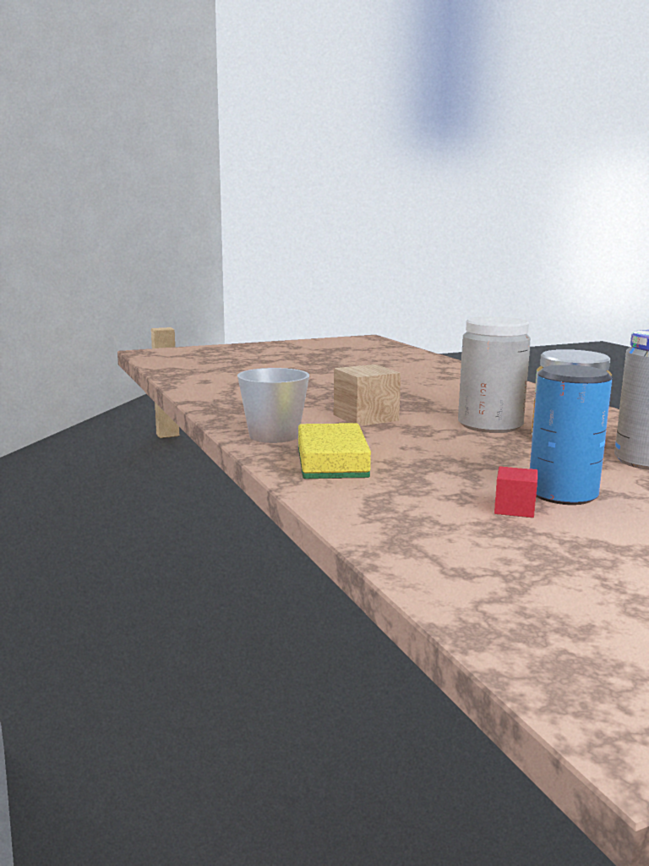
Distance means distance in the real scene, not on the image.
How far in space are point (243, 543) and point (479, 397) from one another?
5.851 ft

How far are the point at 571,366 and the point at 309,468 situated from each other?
0.897 feet

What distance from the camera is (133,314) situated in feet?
14.766

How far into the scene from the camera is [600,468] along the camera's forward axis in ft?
2.388

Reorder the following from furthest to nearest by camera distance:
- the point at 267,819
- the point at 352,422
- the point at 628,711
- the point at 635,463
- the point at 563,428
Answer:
the point at 267,819 > the point at 352,422 > the point at 635,463 > the point at 563,428 > the point at 628,711

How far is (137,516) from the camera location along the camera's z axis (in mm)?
2845

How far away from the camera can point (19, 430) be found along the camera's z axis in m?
3.614

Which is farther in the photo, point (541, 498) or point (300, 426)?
point (300, 426)

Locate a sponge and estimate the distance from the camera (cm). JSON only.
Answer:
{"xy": [333, 451], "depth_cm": 78.8}

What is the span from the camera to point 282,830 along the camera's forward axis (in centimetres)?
141.5

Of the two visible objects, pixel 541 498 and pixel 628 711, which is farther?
pixel 541 498

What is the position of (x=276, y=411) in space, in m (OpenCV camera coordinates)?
(-0.055, -0.025, 0.897)

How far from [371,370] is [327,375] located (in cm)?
28.1

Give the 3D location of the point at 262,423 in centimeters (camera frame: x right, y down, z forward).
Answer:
(-7.2, -1.1, 90.5)

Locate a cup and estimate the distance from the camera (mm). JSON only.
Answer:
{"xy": [273, 402], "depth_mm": 892}

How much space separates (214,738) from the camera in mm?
1657

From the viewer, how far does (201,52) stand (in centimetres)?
502.6

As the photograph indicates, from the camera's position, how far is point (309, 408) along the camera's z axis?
3.530ft

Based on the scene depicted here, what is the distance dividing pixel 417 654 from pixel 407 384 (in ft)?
2.445
